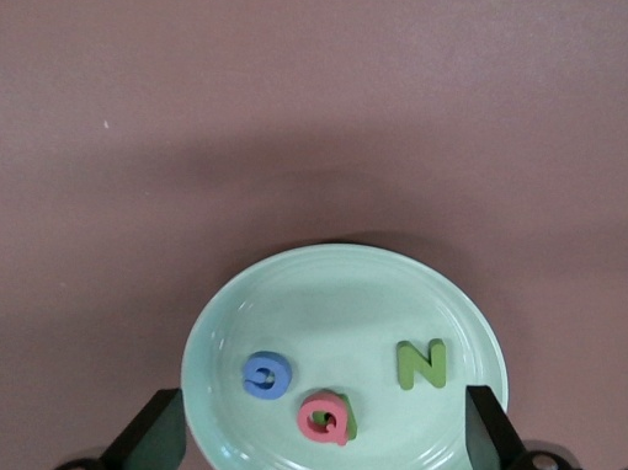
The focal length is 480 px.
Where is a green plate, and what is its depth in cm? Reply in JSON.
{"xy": [330, 305], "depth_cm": 29.7}
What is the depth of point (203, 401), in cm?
30.3
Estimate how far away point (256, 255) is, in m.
0.29
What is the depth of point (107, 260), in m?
0.30
